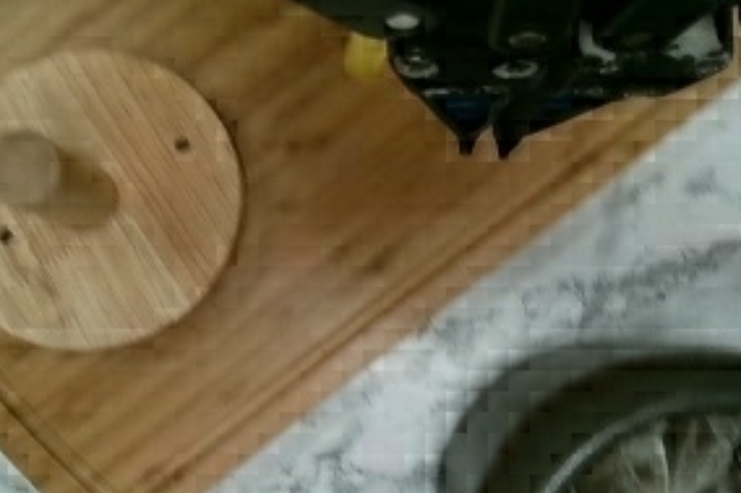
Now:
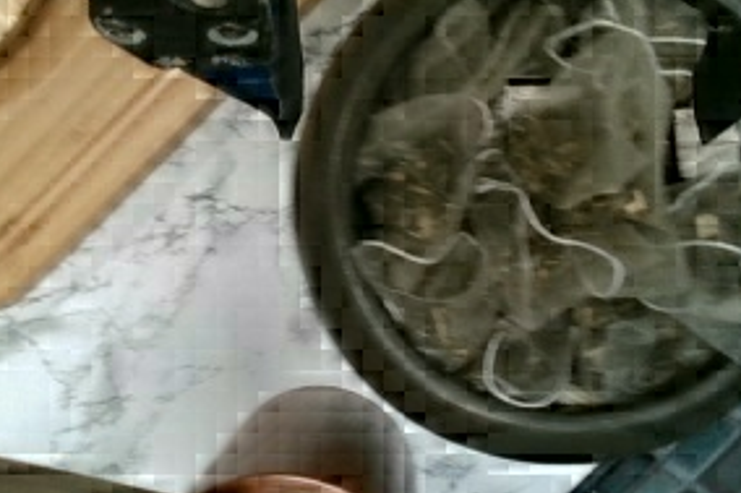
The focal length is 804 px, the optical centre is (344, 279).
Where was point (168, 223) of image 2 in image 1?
[294, 476]
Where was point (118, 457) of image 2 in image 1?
out of view
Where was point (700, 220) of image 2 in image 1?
out of view
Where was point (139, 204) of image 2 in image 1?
[269, 455]
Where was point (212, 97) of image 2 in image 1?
[354, 375]
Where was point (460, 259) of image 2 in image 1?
out of view
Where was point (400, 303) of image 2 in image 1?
out of view
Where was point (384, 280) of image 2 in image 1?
out of view
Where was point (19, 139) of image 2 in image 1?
[173, 394]
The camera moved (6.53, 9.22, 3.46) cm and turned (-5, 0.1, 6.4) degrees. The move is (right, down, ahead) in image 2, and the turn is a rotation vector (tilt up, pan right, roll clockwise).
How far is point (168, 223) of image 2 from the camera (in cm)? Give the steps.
Same point in image 1: (294, 476)
Lens distortion: small
Corrected for the turn = (294, 476) rotated by (5, -0.1, -6.4) degrees = (311, 407)
Shift in y = 407 - 223 = 184 px
Pixels from centre = 407 - 279 = 128 px
Depth = (focal length × move down - pixels from centre × move ahead) / shift = (804 × 9.22 - 128 × 3.46) / 184 = (7412.88 - 442.88) / 184 = 6970 / 184 = 37.9 cm
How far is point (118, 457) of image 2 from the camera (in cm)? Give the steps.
Same point in image 1: out of view, so can't triangulate
Depth by eye ≈ 38.0 cm
